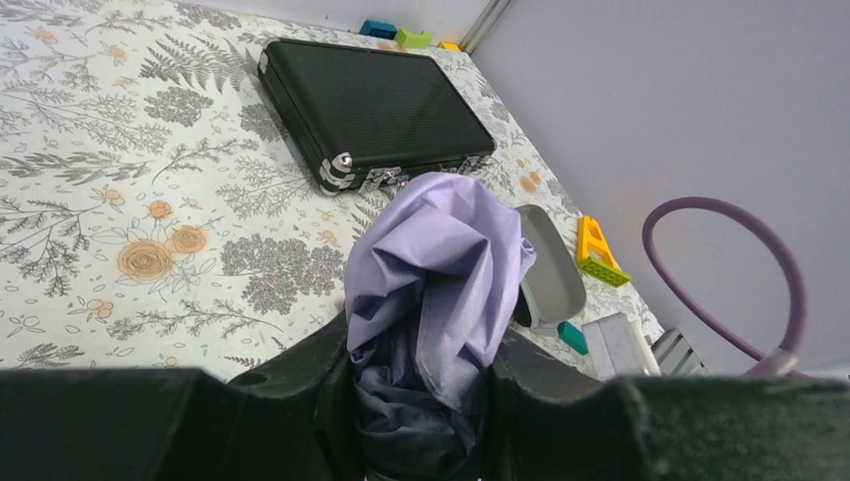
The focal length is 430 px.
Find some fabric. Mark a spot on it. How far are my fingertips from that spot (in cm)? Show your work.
Where the fingertips would meet: pixel (420, 299), depth ≈ 14.9 cm
Fabric: pixel (441, 258), depth ≈ 9.1 cm
Ahead = object depth - fingertip depth = 9.1 - 14.9 = -5.8 cm
Right of the fingertips ≈ 0.5 cm
Down from the fingertips ≈ -1.6 cm
Total distance = √(ahead² + right² + down²) = √((-5.8)² + 0.5² + (-1.6)²) = 6.0 cm
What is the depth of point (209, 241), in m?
0.406
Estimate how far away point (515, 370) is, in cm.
7.9
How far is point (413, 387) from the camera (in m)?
0.091
